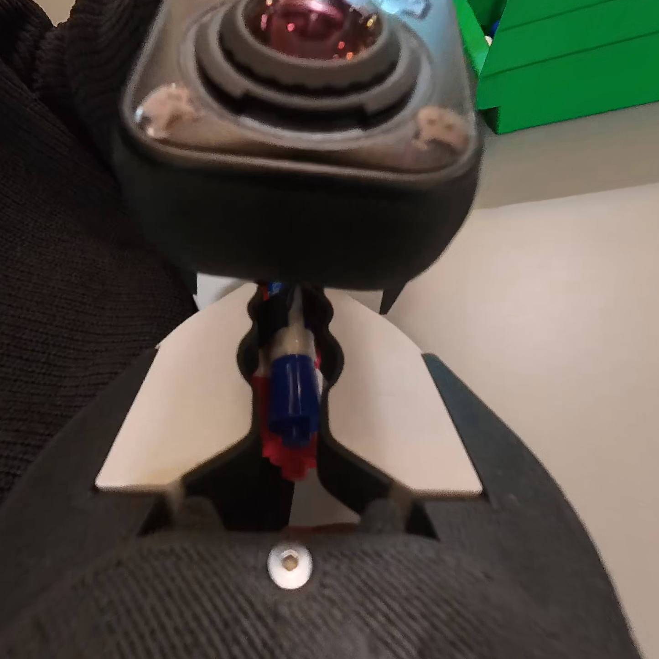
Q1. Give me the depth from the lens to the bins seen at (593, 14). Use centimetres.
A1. ~22.5 centimetres

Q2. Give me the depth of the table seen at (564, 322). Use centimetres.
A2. ~20.4 centimetres

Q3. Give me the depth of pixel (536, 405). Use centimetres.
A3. ~18.5 centimetres

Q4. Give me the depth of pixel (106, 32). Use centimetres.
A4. ~19.2 centimetres

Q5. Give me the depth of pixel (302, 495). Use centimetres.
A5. ~18.4 centimetres

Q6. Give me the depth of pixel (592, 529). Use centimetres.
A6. ~15.7 centimetres

